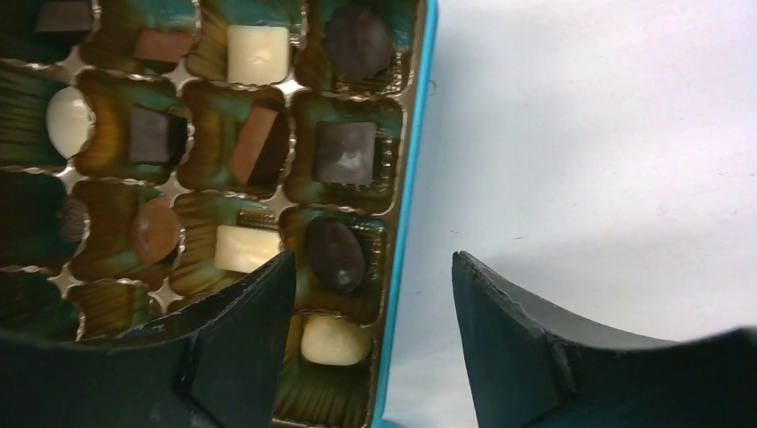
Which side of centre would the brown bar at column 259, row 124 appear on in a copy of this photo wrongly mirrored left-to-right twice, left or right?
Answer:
left
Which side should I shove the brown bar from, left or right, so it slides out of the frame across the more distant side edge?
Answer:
left
